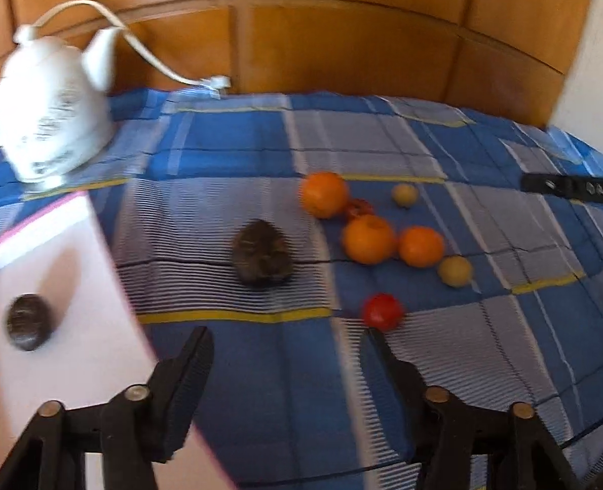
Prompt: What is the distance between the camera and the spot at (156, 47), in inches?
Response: about 14.4 in

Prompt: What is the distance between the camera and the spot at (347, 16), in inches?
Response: about 15.2 in

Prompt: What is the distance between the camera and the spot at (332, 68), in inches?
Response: about 17.8 in

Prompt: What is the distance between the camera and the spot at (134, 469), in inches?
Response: about 1.7 in

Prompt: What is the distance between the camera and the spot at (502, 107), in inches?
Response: about 21.2 in

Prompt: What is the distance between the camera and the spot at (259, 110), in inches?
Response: about 15.8 in

